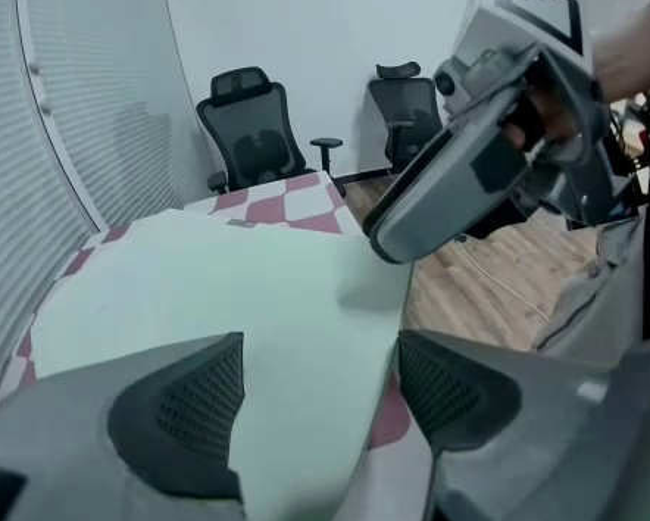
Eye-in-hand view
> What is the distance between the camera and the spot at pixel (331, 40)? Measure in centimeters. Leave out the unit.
110.9
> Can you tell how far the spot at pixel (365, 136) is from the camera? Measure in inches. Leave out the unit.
68.1
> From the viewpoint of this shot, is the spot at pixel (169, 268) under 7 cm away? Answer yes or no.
no
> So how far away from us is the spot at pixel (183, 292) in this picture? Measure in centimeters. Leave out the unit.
12.9
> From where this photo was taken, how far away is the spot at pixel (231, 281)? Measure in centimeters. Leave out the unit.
13.0
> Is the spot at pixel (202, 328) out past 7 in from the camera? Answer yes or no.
no
